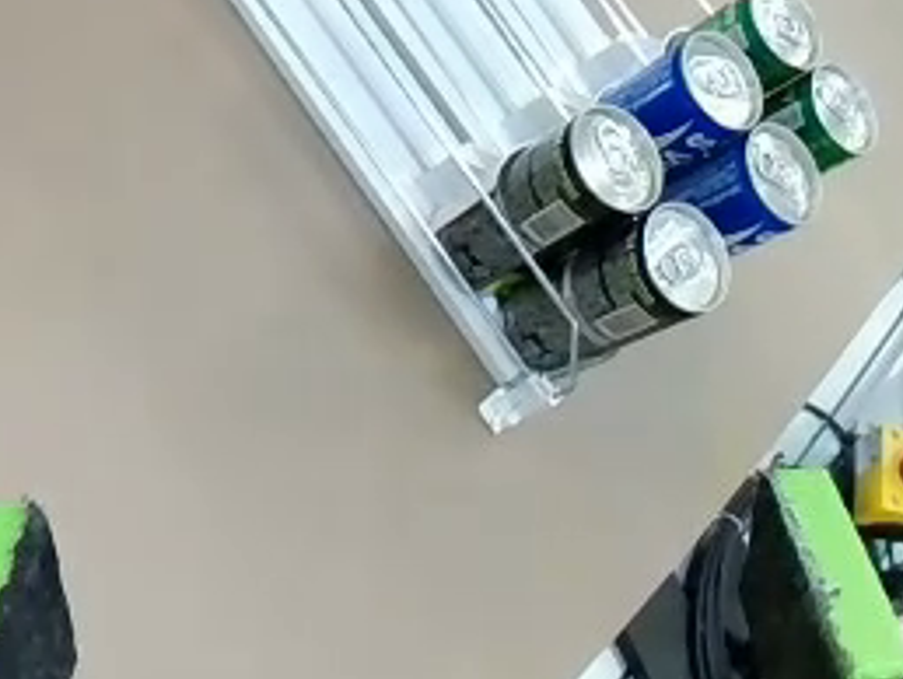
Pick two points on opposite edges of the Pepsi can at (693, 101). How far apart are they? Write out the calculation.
Actual span ≈ 5.3 cm
Endpoints: (658, 57), (728, 144)
Apparent span = sqrt((728 - 658)^2 + (144 - 57)^2) = 112 px
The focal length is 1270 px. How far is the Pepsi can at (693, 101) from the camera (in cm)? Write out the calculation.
Distance from the camera = focal length * actual span / apparent span = 1270 * 5.3 / 112 = 60.1 cm
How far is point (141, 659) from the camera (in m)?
0.49
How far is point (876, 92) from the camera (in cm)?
89.5
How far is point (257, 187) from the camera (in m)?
0.61
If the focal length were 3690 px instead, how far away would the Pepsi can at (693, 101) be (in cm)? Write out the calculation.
Distance from the camera = focal length * actual span / apparent span = 3690 * 5.3 / 112 = 174.6 cm
